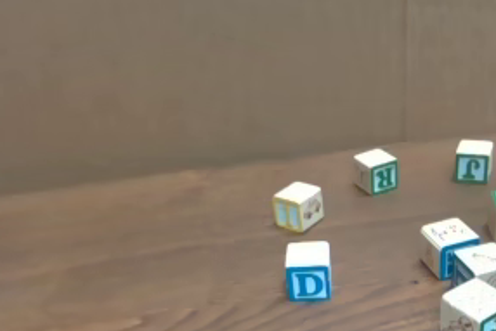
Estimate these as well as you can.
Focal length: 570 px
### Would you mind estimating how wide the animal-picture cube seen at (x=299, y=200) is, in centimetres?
4.1 centimetres.

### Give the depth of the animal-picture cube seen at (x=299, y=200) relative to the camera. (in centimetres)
46.2 centimetres.

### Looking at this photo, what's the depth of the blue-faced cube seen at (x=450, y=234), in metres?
0.394 metres.

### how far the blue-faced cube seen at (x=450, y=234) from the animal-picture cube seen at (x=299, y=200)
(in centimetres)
12.8 centimetres.

